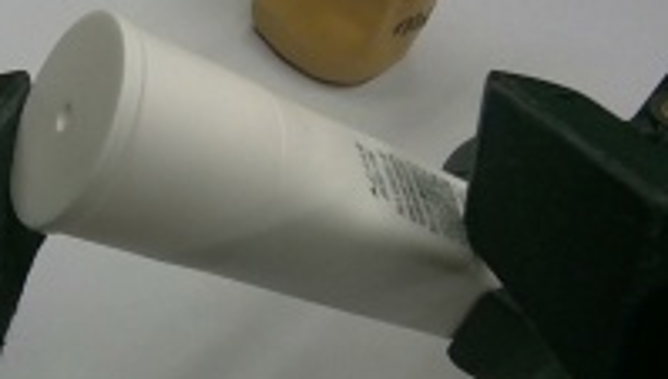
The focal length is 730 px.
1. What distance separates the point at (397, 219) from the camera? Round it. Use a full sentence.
In camera coordinates, the point at (397, 219) has a depth of 9 cm.
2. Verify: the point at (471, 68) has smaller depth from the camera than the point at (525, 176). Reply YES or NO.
NO
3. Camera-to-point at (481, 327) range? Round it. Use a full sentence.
The z-distance from the camera to the point at (481, 327) is 12 cm.
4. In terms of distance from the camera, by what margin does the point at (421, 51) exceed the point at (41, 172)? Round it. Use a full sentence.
The additional distance from the camera to the point at (421, 51), beyond the point at (41, 172), is 30 cm.
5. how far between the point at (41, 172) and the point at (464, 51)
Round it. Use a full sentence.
The segment joining the point at (41, 172) and the point at (464, 51) has a length of 34 cm.
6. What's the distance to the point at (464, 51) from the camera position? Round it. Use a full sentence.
In this image, the depth of the point at (464, 51) is roughly 39 cm.
